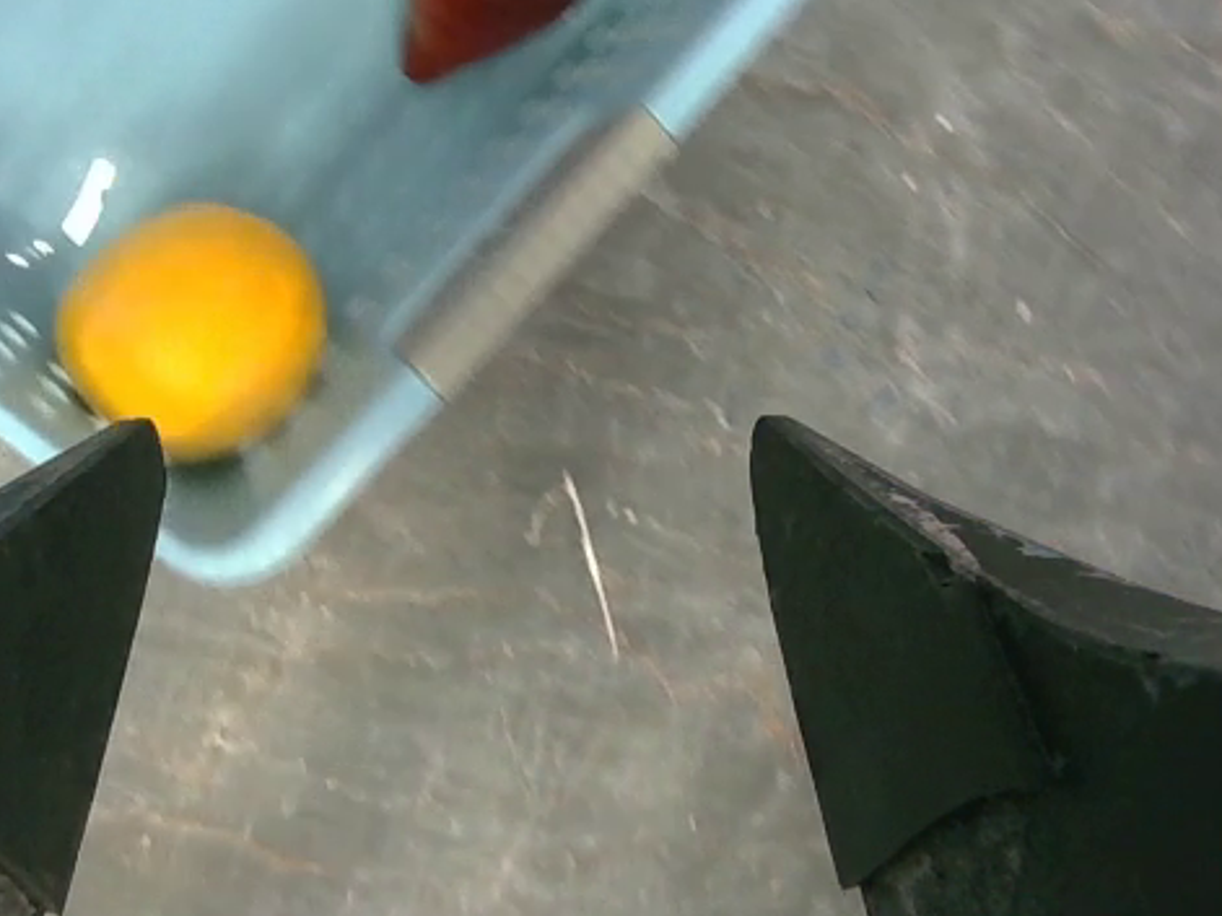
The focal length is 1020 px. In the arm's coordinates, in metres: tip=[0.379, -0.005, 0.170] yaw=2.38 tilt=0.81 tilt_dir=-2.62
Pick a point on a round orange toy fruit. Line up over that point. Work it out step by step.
Round orange toy fruit: pixel (195, 323)
Where the gripper would land: (334, 345)
Gap right in the image ≈ -0.033 m
Gap up in the image ≈ 0.009 m
Image right, in the arm's axes = (cos(yaw), sin(yaw)) = (cos(2.38), sin(2.38)) = (-0.724, 0.690)
Image up, in the arm's axes = (-sin(yaw), cos(yaw)) = (-0.690, -0.724)
Move = gap right × image right + gap up × image up = -0.033 × (-0.724, 0.690) + 0.009 × (-0.690, -0.724) = (0.018, -0.029) m
Goal = tip + move = (0.379, -0.005) + (0.018, -0.029) = (0.397, -0.034) m
Distance to move = √(0.018² + (-0.029)²) = 0.034 m
Lined up before moving (within 0.02 m)? 0.034 ≥ 0.02, so no
